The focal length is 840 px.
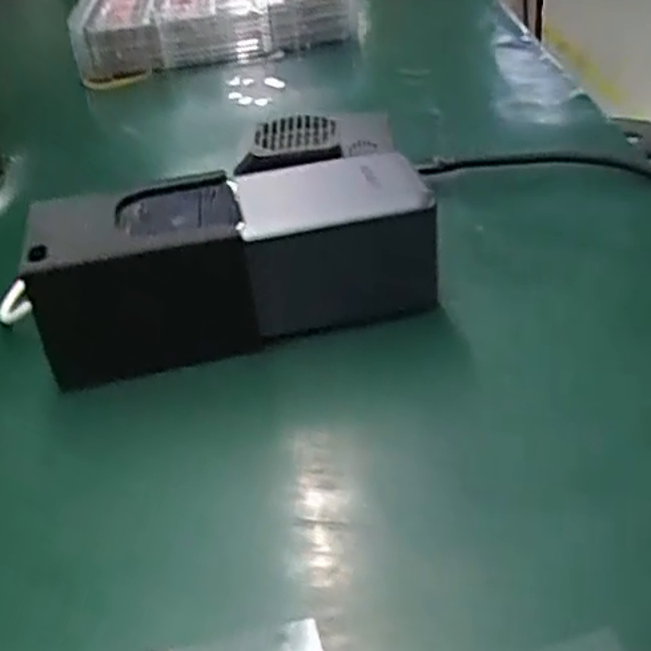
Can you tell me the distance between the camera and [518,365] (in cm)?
31.8

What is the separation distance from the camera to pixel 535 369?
314 millimetres

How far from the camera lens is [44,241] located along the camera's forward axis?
307mm

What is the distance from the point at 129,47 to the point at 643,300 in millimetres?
423

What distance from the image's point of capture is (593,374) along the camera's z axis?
0.306 meters

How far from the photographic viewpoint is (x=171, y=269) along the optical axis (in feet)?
1.003

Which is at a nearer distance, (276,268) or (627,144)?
(276,268)

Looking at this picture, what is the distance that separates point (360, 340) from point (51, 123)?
4.497 feet

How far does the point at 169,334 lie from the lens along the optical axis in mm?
321

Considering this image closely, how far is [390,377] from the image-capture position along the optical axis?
12.92 inches

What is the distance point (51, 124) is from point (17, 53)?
147mm

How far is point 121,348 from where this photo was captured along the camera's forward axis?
319 mm

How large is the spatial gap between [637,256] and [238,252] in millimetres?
170

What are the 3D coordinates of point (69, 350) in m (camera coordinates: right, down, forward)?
(-0.096, 0.010, 0.313)

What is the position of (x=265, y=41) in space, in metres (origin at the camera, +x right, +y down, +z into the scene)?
(-0.044, -0.207, 0.606)

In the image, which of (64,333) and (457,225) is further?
(457,225)

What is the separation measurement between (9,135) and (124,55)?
106.4 centimetres

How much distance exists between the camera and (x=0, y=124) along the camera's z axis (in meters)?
1.530

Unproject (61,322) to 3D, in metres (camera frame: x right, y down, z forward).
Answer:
(-0.097, -0.001, 0.306)

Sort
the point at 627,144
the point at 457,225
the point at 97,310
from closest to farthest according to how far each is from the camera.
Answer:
the point at 97,310
the point at 457,225
the point at 627,144

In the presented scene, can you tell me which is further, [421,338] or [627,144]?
[627,144]

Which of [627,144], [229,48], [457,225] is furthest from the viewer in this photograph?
[627,144]
